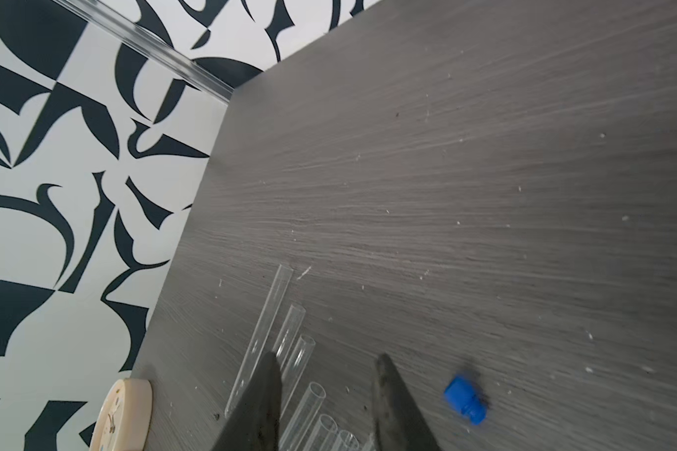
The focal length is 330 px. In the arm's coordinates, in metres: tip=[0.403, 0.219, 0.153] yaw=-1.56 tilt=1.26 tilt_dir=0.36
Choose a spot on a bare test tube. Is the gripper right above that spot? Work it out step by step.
Bare test tube: at (282, 278)
Spot straight below the gripper: (338, 368)
Gap right in the image ≈ -0.232 m
Gap up in the image ≈ 0.127 m
Image right, in the arm's axes = (cos(yaw), sin(yaw)) = (cos(-1.56), sin(-1.56)) = (0.011, -1.000)
Image up, in the arm's axes = (-sin(yaw), cos(yaw)) = (1.000, 0.011)
Move = gap right × image right + gap up × image up = -0.232 × (0.011, -1.000) + 0.127 × (1.000, 0.011) = (0.124, 0.233) m
New position = tip + move = (0.403, 0.219) + (0.124, 0.233) = (0.527, 0.452) m
Length of the move = √(0.124² + 0.233²) = 0.264 m
Lined up (within 0.02 m)? 0.264 ≥ 0.02, so no
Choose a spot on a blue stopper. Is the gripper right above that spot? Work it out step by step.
Blue stopper: at (460, 393)
Spot straight below the gripper: (338, 368)
Gap right in the image ≈ -0.039 m, ignoring height (the point only appears right of the landing spot because of the viewpoint)
Gap up in the image ≈ 0.007 m, ignoring height (the point only appears below the landing spot because of the viewpoint)
Image right, in the arm's axes = (cos(yaw), sin(yaw)) = (cos(-1.56), sin(-1.56)) = (0.011, -1.000)
Image up, in the arm's axes = (-sin(yaw), cos(yaw)) = (1.000, 0.011)
Move = gap right × image right + gap up × image up = -0.039 × (0.011, -1.000) + 0.007 × (1.000, 0.011) = (0.007, 0.039) m
New position = tip + move = (0.403, 0.219) + (0.007, 0.039) = (0.410, 0.258) m
Length of the move = √(0.007² + 0.039²) = 0.040 m
Lined up (within 0.02 m)? 0.040 ≥ 0.02, so no
